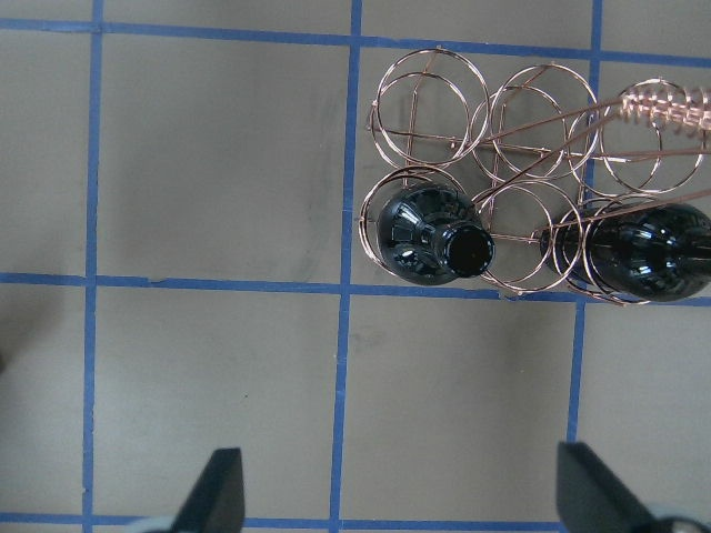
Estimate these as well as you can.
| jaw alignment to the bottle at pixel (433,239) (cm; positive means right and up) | (3, 6) |
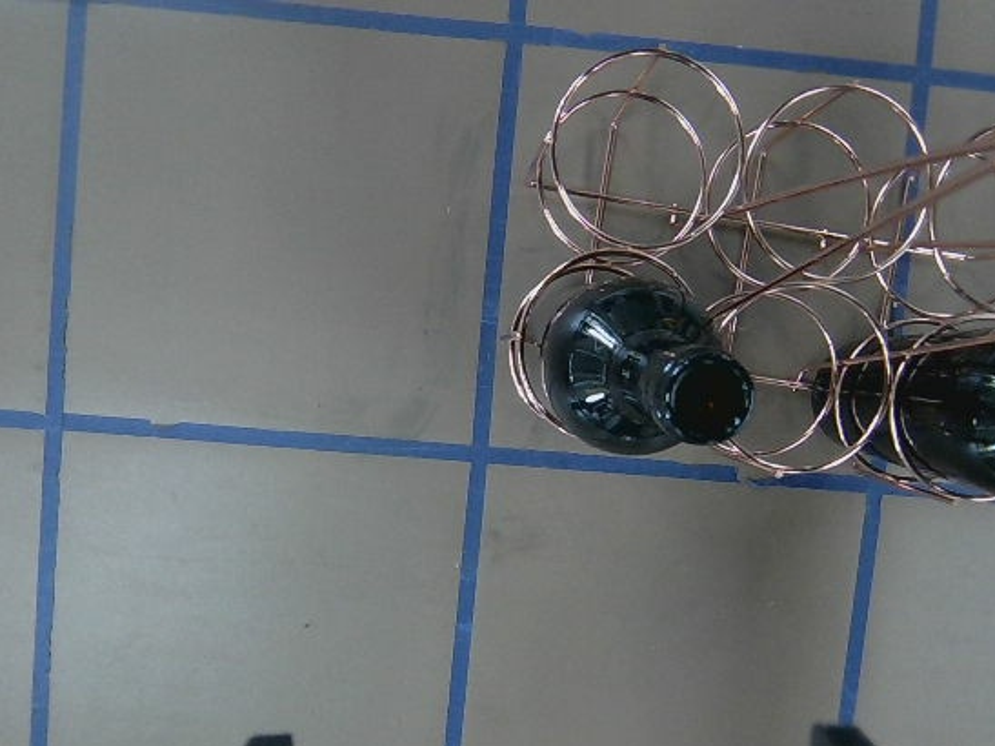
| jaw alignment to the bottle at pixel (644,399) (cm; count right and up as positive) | (4, 6) |
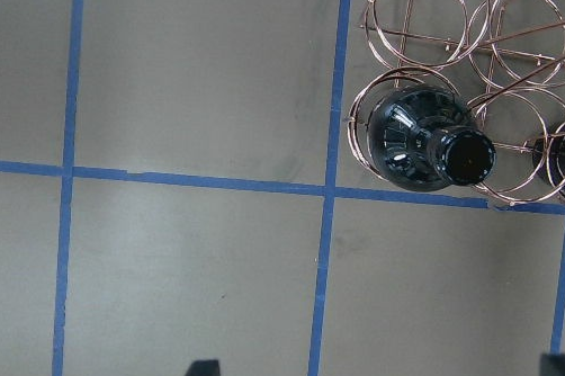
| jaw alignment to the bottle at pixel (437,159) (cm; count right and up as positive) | (3, 6) |
